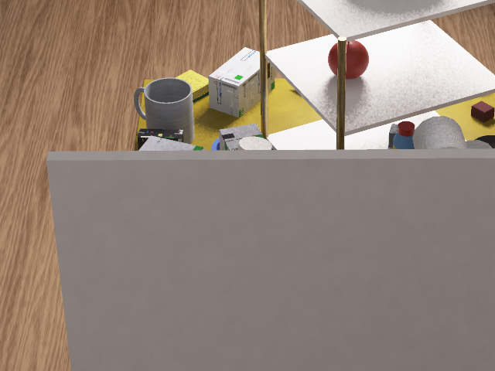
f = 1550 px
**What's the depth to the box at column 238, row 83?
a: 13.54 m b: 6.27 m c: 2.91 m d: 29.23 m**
c

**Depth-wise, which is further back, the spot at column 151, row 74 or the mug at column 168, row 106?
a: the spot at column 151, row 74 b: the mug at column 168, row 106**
a

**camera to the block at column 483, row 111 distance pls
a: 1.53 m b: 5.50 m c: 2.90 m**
c

